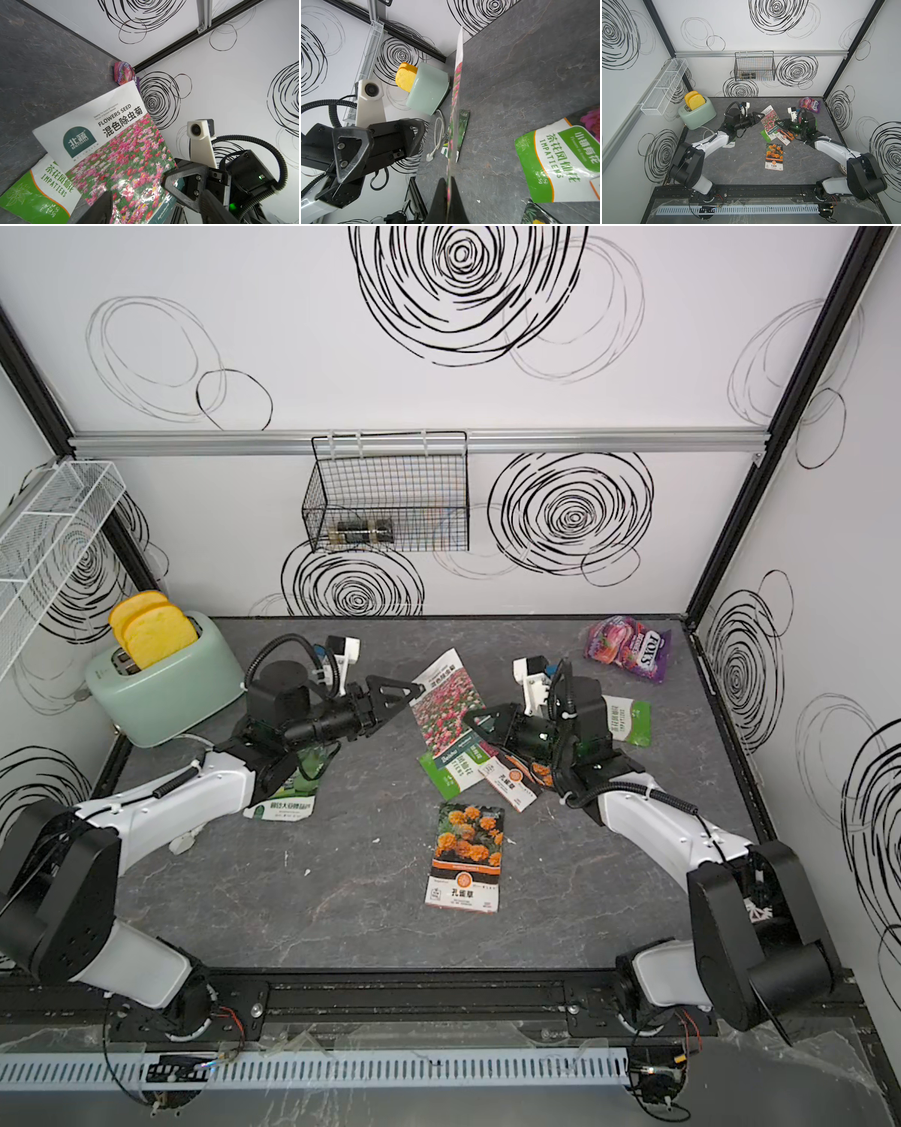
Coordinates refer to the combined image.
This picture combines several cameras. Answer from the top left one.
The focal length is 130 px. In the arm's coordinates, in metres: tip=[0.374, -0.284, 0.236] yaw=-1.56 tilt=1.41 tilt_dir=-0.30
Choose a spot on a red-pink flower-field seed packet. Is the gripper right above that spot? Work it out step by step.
Red-pink flower-field seed packet: pixel (123, 154)
Where the gripper would land: (3, 219)
Offset right in the picture ≈ 0.011 m
Offset up in the picture ≈ 0.047 m
Picture right, in the arm's axes = (cos(yaw), sin(yaw)) = (cos(-1.56), sin(-1.56)) = (0.011, -1.000)
Picture up, in the arm's axes = (-sin(yaw), cos(yaw)) = (1.000, 0.011)
Move = offset right × picture right + offset up × picture up = 0.011 × (0.011, -1.000) + 0.047 × (1.000, 0.011) = (0.047, -0.010) m
Goal = tip + move = (0.374, -0.284) + (0.047, -0.010) = (0.421, -0.294) m
Distance to move = √(0.047² + (-0.010)²) = 0.048 m
Lined up (within 0.02 m)? 0.048 ≥ 0.02, so no
